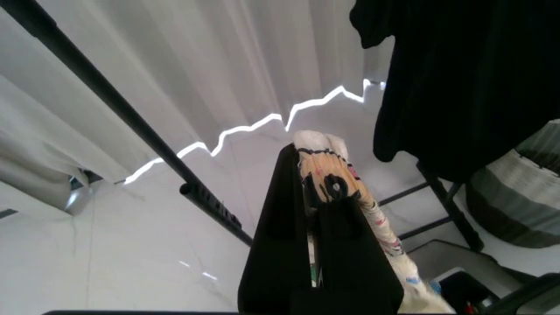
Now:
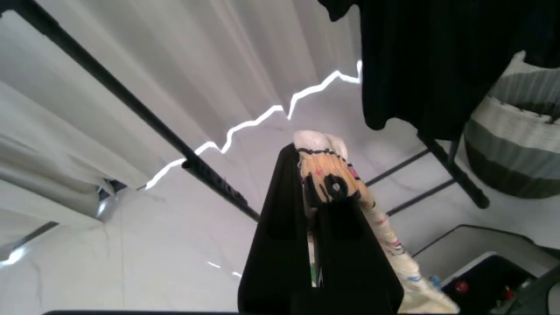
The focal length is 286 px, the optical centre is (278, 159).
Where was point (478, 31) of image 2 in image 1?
[526, 89]
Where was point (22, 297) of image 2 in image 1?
out of view
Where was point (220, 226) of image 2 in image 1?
[202, 235]
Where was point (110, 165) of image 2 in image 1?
[88, 156]
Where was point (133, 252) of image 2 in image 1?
[103, 252]
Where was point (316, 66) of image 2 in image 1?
[321, 79]
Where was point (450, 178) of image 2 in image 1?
[446, 215]
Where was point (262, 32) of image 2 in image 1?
[273, 38]
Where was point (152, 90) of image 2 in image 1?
[146, 83]
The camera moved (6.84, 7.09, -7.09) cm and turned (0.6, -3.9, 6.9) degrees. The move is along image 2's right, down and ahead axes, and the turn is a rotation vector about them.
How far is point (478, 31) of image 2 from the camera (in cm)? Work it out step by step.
In image 1: (526, 89)
Lens distortion: small
With the camera's turn undone = (526, 89) rotated by (-0.6, 3.9, -6.9) degrees = (550, 56)
Disparity in x = 550 - 478 = 72 px
Pixels from centre = 550 - 278 = 272 px
Depth = (focal length * move right - pixels from centre * move ahead) / disparity = (286 * 6.84 - 272 * (-7.09)) / 72 = (1956.24 - (-1928.48)) / 72 = 3884.72 / 72 = 54.0 cm
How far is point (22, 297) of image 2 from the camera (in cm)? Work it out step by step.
In image 1: out of view, so can't triangulate
Depth ~ 155.8 cm
